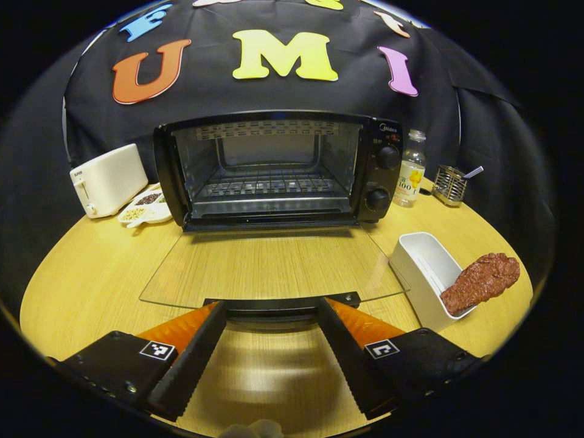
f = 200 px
distance from camera to the lowered door at pixel column 269, row 267:
9.4 inches
closest between the spot at pixel column 277, row 179 and the spot at pixel column 222, row 232:
the spot at pixel column 222, row 232
extra camera distance the spot at pixel column 257, row 100 compared to the spot at pixel column 348, row 257:
9.4 inches
Euclidean distance the spot at pixel column 348, row 257 to the oven at pixel column 275, row 170:
11.4 inches
the oven at pixel column 275, row 170 vs the spot at pixel column 219, row 210 depth delta:
6.0 inches
depth diff the spot at pixel column 261, row 317 - the spot at pixel column 335, row 321:
1.5 inches
